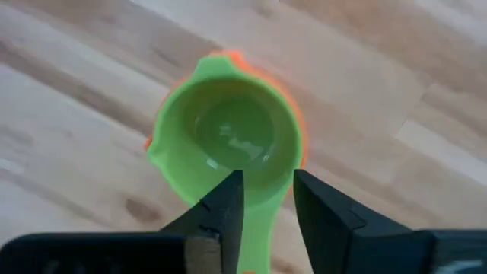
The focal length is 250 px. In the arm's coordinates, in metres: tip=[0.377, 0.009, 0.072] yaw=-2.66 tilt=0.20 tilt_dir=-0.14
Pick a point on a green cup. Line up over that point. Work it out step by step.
Green cup: at (224, 148)
Where the gripper would land: (279, 143)
Gap right in the image ≈ -0.040 m
Gap up in the image ≈ -0.007 m
Image right, in the arm's axes = (cos(yaw), sin(yaw)) = (cos(-2.66), sin(-2.66)) = (-0.886, -0.463)
Image up, in the arm's axes = (-sin(yaw), cos(yaw)) = (0.463, -0.886)
Move = gap right × image right + gap up × image up = -0.040 × (-0.886, -0.463) + (-0.007) × (0.463, -0.886) = (0.032, 0.025) m
Goal = tip + move = (0.377, 0.009) + (0.032, 0.025) = (0.409, 0.034) m
Length of the move = √(0.032² + 0.025²) = 0.041 m
Already lined up (within 0.02 m)? 0.041 ≥ 0.02, so no
